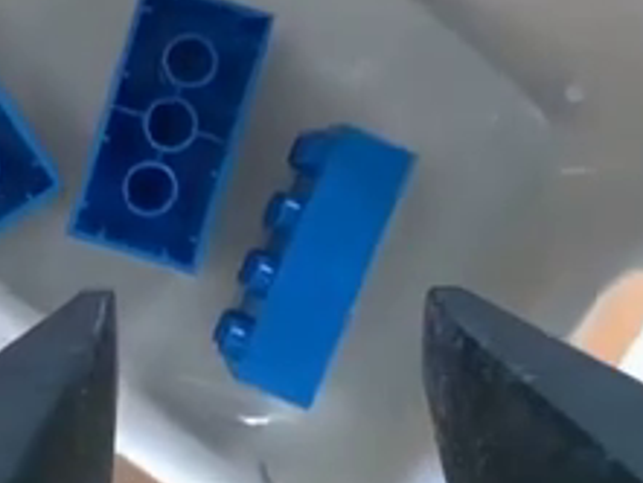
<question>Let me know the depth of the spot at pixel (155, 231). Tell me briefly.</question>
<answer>Maybe 22.7 centimeters.</answer>
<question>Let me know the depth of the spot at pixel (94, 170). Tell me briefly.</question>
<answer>Maybe 22.1 centimeters.</answer>
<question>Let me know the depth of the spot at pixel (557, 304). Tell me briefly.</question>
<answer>Maybe 23.6 centimeters.</answer>
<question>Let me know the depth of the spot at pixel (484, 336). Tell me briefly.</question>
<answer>Maybe 9.4 centimeters.</answer>
